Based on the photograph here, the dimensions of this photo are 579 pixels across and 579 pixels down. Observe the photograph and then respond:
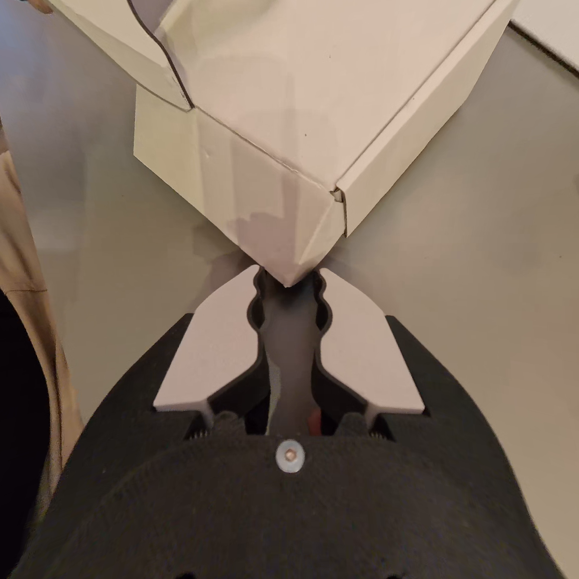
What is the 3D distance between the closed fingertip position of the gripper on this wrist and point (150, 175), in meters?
0.15

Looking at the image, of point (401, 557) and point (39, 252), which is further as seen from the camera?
point (39, 252)

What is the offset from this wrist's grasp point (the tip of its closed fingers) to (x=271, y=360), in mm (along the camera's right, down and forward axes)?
(-11, 54, 5)

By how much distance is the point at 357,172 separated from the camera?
0.10 meters

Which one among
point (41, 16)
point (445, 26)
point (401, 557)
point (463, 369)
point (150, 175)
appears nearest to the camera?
point (401, 557)

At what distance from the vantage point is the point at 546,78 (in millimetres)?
134

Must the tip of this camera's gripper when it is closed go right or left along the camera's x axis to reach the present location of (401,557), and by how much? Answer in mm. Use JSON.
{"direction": "right", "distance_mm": 17}

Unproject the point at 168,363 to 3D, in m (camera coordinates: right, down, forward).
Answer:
(-0.036, 0.022, 0.072)

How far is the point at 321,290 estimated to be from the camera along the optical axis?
0.352 feet

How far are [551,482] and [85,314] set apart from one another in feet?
0.97

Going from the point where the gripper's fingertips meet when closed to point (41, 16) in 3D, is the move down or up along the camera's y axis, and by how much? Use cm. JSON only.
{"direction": "up", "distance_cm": 29.6}

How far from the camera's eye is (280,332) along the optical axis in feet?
0.49

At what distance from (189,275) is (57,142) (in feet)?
0.68

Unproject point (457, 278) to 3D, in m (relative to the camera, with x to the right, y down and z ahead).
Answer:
(0.090, -0.006, 0.130)

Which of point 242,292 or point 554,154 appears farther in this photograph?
point 554,154

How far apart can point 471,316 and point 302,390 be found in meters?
0.10

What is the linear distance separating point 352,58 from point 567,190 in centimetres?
12.6

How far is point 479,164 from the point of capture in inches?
5.35

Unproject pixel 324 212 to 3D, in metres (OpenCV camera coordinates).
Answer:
(0.015, -0.033, 0.104)

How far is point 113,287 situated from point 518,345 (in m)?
0.26

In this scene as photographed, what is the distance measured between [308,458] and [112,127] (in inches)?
11.50

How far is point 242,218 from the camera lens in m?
0.13

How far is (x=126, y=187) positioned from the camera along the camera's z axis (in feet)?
0.66

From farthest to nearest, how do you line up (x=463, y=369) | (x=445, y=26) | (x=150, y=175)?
(x=150, y=175), (x=463, y=369), (x=445, y=26)

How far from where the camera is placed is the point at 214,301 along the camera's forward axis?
0.10 meters

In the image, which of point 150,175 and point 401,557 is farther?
point 150,175

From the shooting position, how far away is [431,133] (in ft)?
0.43
